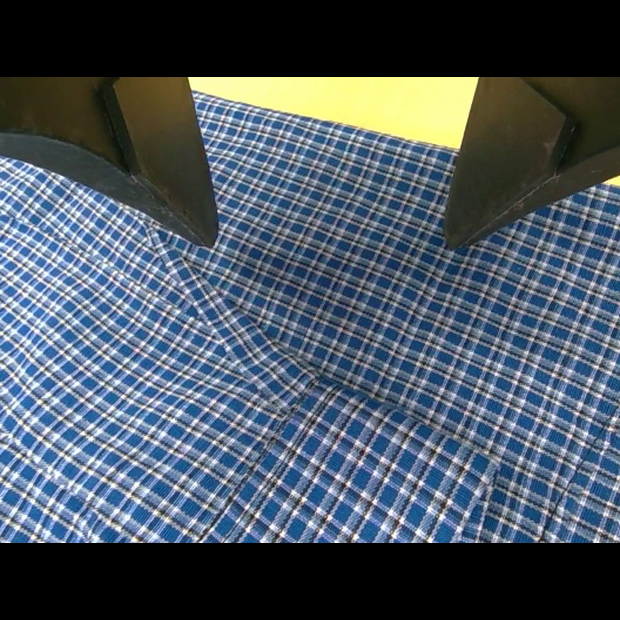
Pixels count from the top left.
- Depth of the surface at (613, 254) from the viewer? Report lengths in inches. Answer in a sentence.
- It's roughly 6 inches from the lens.
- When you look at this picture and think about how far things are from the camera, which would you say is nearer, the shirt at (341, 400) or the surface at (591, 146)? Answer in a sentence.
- The surface at (591, 146) is in front.
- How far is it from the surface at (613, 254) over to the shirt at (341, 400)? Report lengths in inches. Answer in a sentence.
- I'd say 4 inches.
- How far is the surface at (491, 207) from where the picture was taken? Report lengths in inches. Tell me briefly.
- Roughly 5 inches.
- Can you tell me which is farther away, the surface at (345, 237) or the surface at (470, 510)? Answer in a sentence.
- I'd go with the surface at (345, 237).
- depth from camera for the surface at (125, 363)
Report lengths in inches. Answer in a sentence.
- I'd say 6 inches.
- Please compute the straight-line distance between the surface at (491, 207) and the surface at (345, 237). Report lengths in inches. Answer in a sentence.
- The distance is about 2 inches.
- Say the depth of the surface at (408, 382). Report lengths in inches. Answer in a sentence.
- Its depth is about 6 inches.
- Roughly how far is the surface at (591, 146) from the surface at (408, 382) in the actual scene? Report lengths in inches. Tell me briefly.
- Approximately 3 inches.
